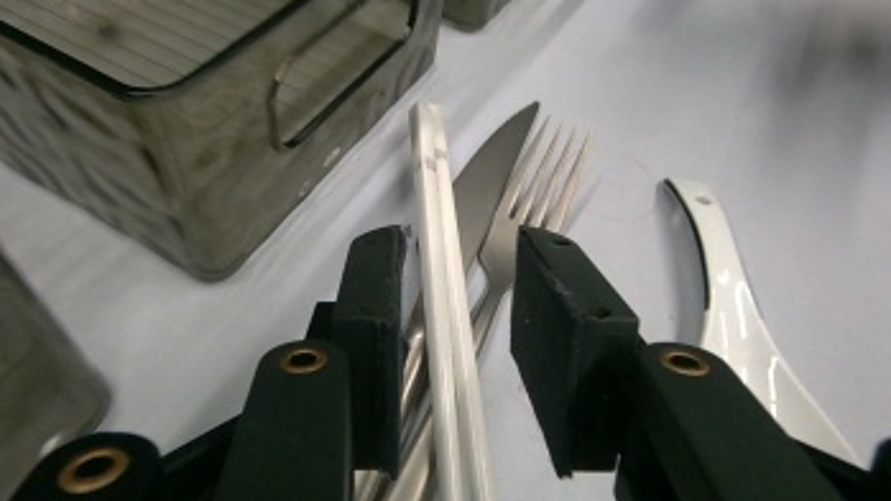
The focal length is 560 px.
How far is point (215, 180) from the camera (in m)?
0.148
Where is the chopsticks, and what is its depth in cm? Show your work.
Pixel: (440, 226)
Endpoints: (428, 326), (471, 321)
Size in pixels = √((471 − 428)² + (326 − 321)²) = 43 px
True size ≈ 1.4 cm
Depth = focal length × true size ÷ size in pixels = 560 × 1.4 ÷ 43 = 18.2 cm
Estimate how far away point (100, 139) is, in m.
0.139
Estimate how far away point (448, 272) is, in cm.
18.1
